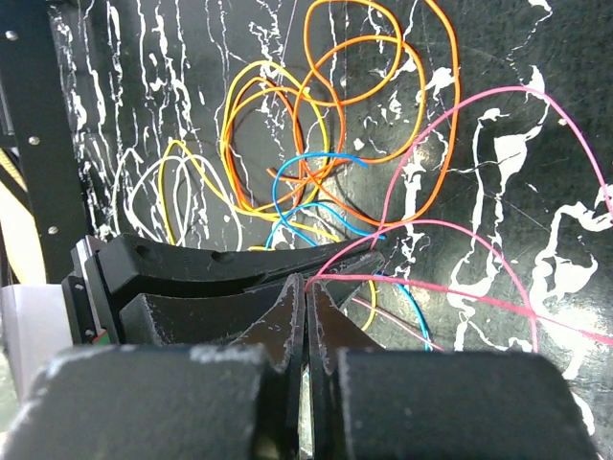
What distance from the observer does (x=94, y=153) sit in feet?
1.382

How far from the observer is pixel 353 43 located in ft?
0.666

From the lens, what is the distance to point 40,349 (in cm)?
10.9

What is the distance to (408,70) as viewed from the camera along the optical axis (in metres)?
0.189

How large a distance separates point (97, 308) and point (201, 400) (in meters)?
0.110

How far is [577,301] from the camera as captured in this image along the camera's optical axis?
0.554 ft

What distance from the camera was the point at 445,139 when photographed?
7.35 inches

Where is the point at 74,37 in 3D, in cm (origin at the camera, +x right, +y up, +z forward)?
(-24.6, 20.4, 38.6)

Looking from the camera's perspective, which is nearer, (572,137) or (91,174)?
(572,137)

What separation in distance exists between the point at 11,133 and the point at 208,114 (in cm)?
22.8

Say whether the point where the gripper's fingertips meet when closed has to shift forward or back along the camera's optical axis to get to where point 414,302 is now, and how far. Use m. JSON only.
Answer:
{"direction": "forward", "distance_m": 0.070}

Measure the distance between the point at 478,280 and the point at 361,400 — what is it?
18.3 centimetres

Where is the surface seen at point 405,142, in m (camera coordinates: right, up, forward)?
(0.051, 0.049, 0.199)

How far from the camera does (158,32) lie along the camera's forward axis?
11.84 inches

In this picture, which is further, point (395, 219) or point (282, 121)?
point (282, 121)

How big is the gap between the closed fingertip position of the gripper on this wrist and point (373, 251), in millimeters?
52

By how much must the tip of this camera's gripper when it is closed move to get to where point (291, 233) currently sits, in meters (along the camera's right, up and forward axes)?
(-0.011, 0.020, 0.117)

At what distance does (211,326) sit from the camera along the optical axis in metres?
0.125

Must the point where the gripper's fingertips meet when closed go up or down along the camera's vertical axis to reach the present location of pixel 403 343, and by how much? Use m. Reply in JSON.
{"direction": "down", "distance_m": 0.048}

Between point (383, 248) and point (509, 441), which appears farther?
point (383, 248)

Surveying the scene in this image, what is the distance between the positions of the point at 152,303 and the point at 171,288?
15mm

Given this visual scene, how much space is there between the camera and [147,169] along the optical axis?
0.361m

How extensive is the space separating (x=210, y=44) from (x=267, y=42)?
0.185 ft

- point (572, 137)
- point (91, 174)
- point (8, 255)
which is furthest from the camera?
point (8, 255)

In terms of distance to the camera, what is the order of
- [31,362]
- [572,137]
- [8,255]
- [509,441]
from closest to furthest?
[509,441], [31,362], [572,137], [8,255]

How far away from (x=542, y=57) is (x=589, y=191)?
5.9 cm

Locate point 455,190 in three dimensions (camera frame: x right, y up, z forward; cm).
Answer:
(7.4, 2.2, 19.0)
